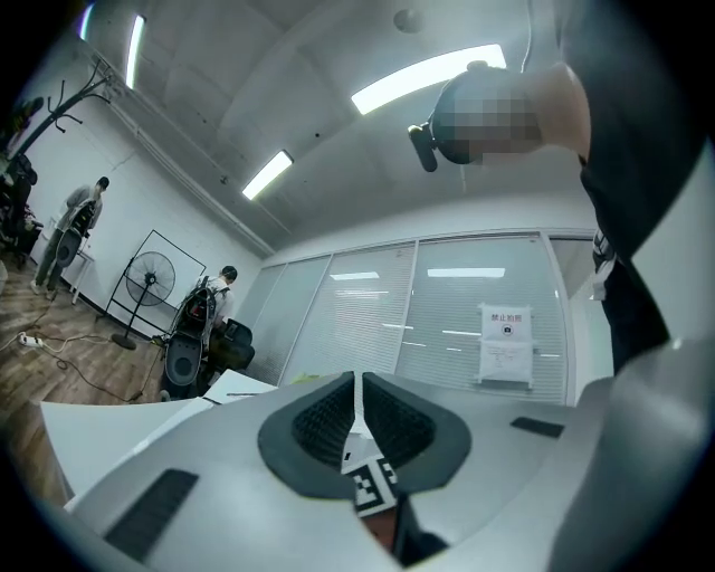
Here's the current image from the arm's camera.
Input: quick check: point column 241, row 285 or point column 232, row 187 closer to cam?
Output: Point column 232, row 187
Input: Which sits closer to the camera, point column 397, row 270 or point column 493, row 241, in this frame?
Output: Point column 493, row 241
Input: What's the camera's distance to point column 245, row 293?
Output: Around 9.5 feet
